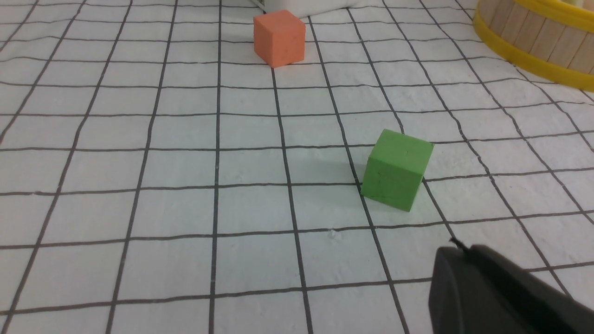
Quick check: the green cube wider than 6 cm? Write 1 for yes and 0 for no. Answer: 0
